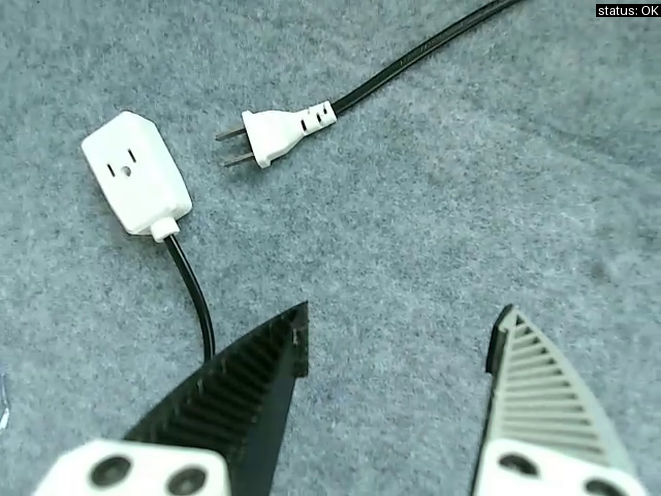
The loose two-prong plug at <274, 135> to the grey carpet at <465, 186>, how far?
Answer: The distance is about 7.8 centimetres.
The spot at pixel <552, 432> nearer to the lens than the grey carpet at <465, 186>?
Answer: Yes.
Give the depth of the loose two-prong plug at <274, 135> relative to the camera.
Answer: 18.8 centimetres.
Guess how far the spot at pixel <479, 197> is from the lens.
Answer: Looks like 18.5 centimetres.
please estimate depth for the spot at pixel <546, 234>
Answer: About 18.2 centimetres from the camera.
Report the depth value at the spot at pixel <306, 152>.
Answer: Looks like 19.5 centimetres.
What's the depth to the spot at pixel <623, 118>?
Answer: That's 17.8 centimetres.
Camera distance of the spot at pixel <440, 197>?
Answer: The camera is 18.7 centimetres from the spot at pixel <440, 197>.
